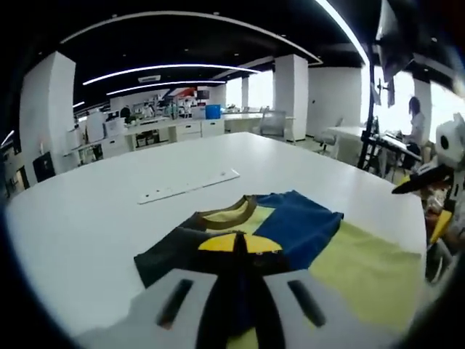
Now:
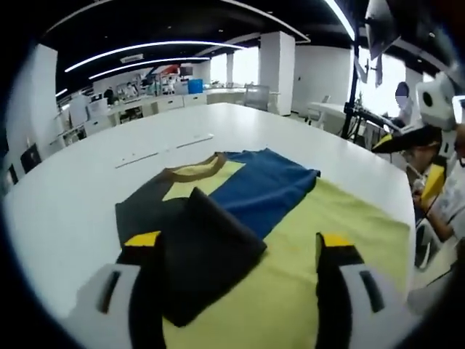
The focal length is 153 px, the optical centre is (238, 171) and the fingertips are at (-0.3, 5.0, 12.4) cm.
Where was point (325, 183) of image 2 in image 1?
[347, 225]
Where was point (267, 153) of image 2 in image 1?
[294, 196]
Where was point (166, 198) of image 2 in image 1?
[201, 246]
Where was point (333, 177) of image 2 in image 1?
[354, 217]
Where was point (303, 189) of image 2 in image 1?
[329, 233]
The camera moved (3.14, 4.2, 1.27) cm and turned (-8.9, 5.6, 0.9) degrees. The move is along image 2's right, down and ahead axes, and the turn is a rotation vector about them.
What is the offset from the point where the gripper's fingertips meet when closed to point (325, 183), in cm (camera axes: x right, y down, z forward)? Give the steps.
Same point in image 1: (347, 225)
Lens distortion: too large to triangulate
Estimated depth ≈ 24.2 cm
Right of the camera ≈ 15.5 cm
Down from the camera ≈ 2.2 cm
From the fingertips = (right, down, depth) − fingertips = (15.5, 2.2, 24.2) − (-0.3, 5.0, 12.4) = (15.8, -2.8, 11.8) cm
Between the fingers? no
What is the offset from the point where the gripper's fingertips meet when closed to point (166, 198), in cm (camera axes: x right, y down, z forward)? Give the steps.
Same point in image 1: (201, 246)
Lens distortion: too large to triangulate
Estimated depth ≈ 21.7 cm
Right of the camera ≈ -11.3 cm
Down from the camera ≈ 4.2 cm
From the fingertips = (right, down, depth) − fingertips = (-11.3, 4.2, 21.7) − (-0.3, 5.0, 12.4) = (-11.0, -0.8, 9.3) cm
Between the fingers? no
